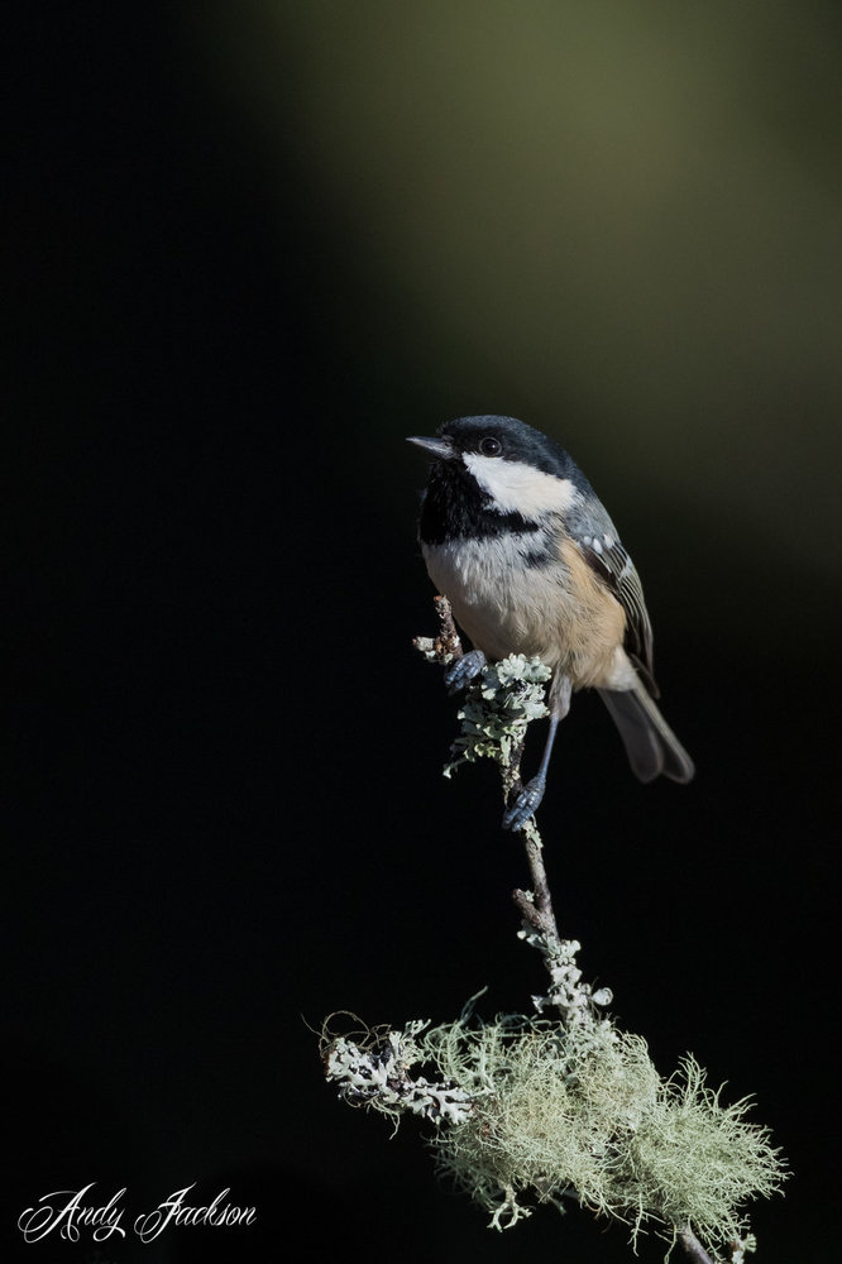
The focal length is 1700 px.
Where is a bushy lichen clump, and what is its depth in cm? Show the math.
Location: (594, 1129)
Opposite edges: (422, 1053), (774, 1187)
Apparent size = √((774 − 422)² + (1187 − 1053)²) = 377 px
True size ≈ 8.2 cm
Distance = focal length × true size ÷ apparent size = 1700 × 8.2 ÷ 377 = 37.0 cm
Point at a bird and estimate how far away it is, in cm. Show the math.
Location: (541, 587)
Opposite edges: (454, 420), (644, 780)
Apparent size = √((644 − 454)² + (780 − 420)²) = 407 px
True size ≈ 10.7 cm
Distance = focal length × true size ÷ apparent size = 1700 × 10.7 ÷ 407 = 44.7 cm
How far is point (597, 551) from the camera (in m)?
0.463
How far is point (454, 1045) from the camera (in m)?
0.384
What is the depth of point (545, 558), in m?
0.447
